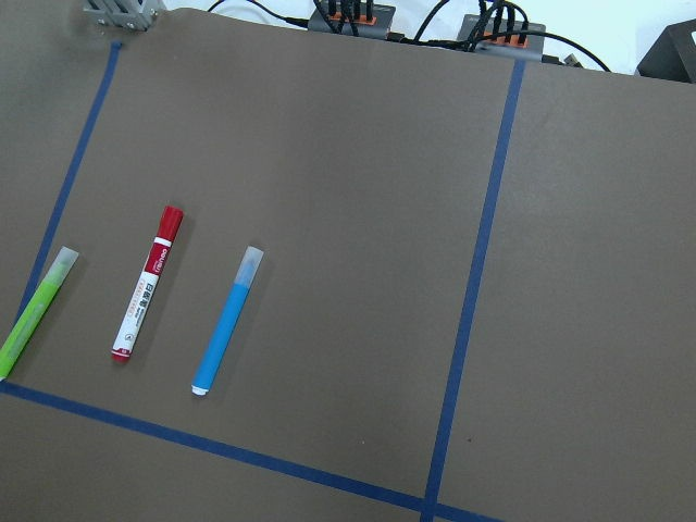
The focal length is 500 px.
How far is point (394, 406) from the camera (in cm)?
41.2
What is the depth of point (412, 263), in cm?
43.7
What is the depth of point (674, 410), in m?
0.388
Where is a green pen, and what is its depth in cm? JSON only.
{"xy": [47, 290], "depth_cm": 45.9}
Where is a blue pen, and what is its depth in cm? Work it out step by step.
Pixel: (211, 361)
Edge pixels: (198, 394), (255, 248)
Size in pixels = √((255 - 198)² + (394 - 248)²) = 157 px
Actual size ≈ 13.3 cm
Distance = focal length · actual size / size in pixels = 500 · 13.3 / 157 = 42.4 cm
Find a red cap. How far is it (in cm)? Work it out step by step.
Pixel: (172, 214)
Edge pixels: (165, 238), (175, 208)
Size in pixels = √((175 - 165)² + (238 - 208)²) = 32 px
Actual size ≈ 2.9 cm
Distance = focal length · actual size / size in pixels = 500 · 2.9 / 32 = 45.3 cm
